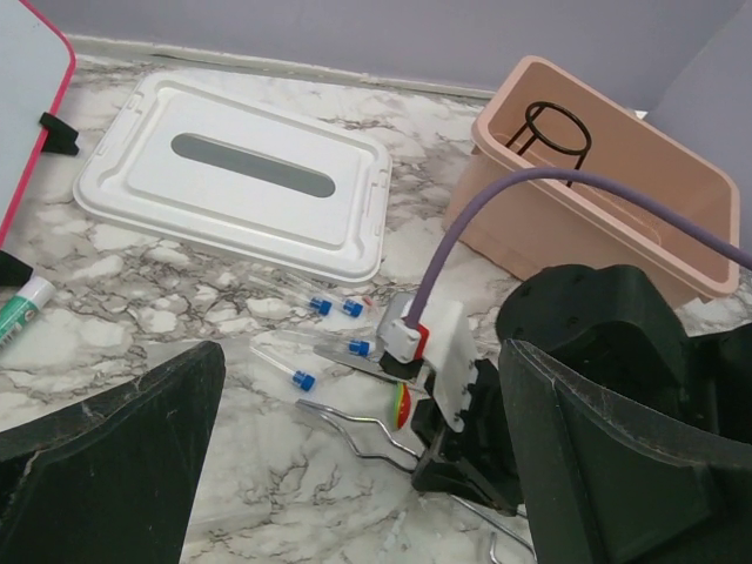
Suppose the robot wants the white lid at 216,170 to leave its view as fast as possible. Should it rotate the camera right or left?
Right
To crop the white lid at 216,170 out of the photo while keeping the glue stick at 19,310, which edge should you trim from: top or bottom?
Top
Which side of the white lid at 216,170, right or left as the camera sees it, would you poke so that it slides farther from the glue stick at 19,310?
Left
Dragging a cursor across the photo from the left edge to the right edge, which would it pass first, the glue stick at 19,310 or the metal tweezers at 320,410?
The glue stick
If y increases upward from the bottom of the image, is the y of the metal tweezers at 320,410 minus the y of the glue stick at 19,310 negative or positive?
Negative
